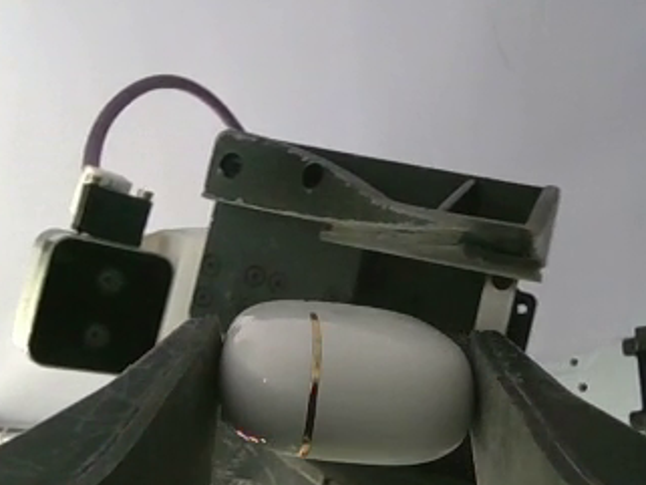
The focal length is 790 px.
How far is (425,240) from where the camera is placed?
16.2 centimetres

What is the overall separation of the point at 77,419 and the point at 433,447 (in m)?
0.060

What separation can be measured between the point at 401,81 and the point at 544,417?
675mm

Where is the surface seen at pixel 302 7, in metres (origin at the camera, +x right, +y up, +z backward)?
(-0.018, 0.217, -0.730)

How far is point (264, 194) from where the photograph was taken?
0.715 ft

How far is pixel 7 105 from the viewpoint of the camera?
31.56 inches

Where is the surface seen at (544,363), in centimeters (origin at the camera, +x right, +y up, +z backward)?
(23.9, -13.0, -83.7)

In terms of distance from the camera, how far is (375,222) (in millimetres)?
180

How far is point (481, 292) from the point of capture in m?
0.221

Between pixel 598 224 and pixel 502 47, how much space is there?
0.203 meters

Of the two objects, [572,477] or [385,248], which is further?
[385,248]

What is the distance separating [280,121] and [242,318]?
653mm

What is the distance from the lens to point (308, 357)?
5.00 inches

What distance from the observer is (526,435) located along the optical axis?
0.301 feet

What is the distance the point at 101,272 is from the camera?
0.254 m

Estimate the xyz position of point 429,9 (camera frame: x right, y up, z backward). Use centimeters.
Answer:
(9.8, 21.3, -71.7)

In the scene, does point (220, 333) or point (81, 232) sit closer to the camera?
point (220, 333)

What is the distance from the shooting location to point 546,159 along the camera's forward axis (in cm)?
75.6

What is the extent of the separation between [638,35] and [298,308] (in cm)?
66.7

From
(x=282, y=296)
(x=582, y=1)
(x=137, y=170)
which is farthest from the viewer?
(x=137, y=170)

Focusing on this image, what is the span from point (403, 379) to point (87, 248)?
15.3 centimetres

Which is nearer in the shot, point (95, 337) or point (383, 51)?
point (95, 337)

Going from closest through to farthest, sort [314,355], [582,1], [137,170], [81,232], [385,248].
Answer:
[314,355], [385,248], [81,232], [582,1], [137,170]
